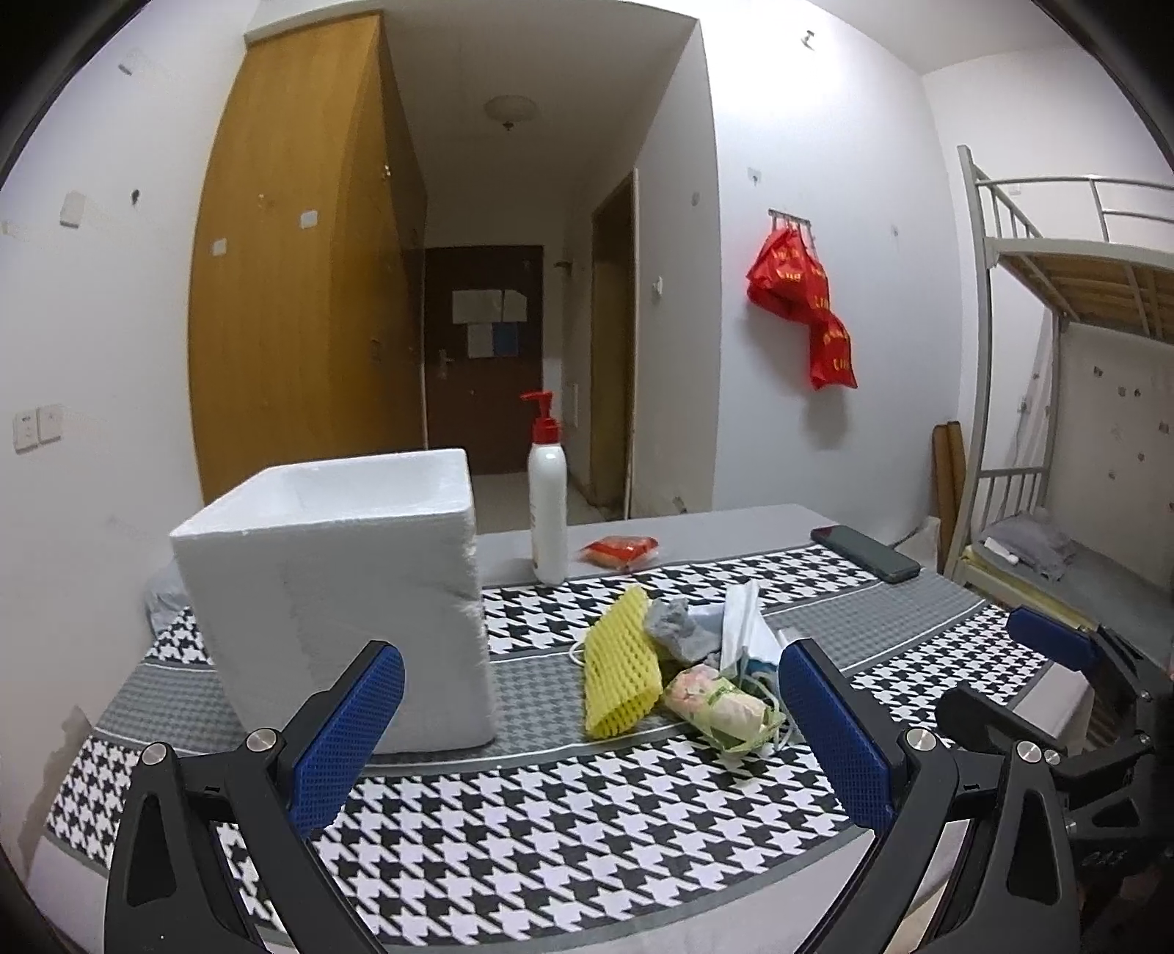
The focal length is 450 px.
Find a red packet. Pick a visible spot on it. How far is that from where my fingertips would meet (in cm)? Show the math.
Where the fingertips would meet: at (589, 628), depth ≈ 13.1 cm
Red packet: at (621, 551), depth ≈ 50.9 cm
Forward = object depth - fingertip depth = 50.9 - 13.1 = 37.8 cm
Right of the fingertips ≈ 3.4 cm
Down from the fingertips ≈ 1.1 cm
Total distance = sqrt(forward^2 + right^2 + down^2) = sqrt(37.8^2 + 3.4^2 + 1.1^2) = 38.0 cm
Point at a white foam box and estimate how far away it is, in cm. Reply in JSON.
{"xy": [334, 599], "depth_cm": 19.8}
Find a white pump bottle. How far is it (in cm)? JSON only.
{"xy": [547, 507], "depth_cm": 44.8}
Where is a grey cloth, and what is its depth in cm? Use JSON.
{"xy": [679, 626], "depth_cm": 28.3}
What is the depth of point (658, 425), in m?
1.972
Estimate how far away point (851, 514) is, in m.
1.753
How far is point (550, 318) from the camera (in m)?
3.679
